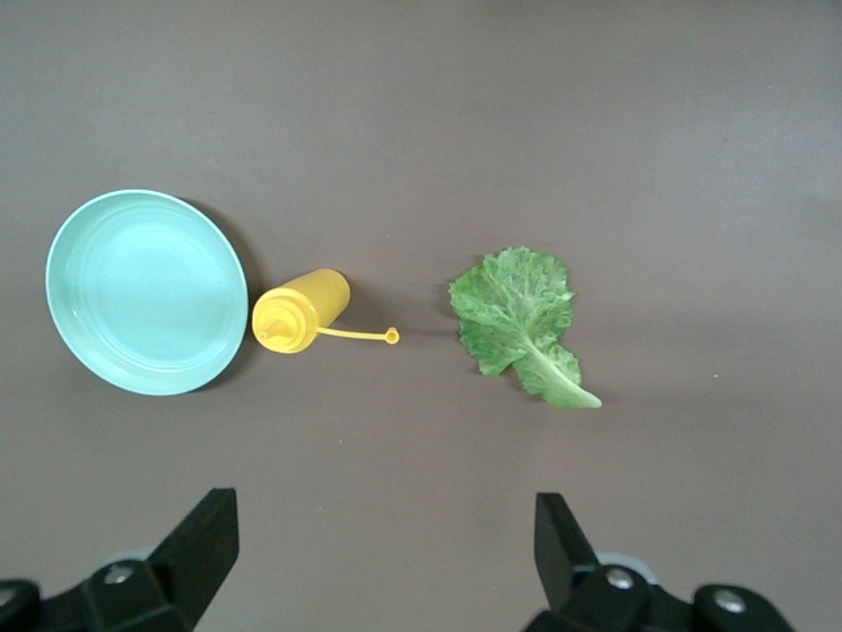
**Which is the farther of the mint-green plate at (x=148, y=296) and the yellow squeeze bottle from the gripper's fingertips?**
mint-green plate

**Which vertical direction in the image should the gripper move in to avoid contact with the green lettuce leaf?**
down

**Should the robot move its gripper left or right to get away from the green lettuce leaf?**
left

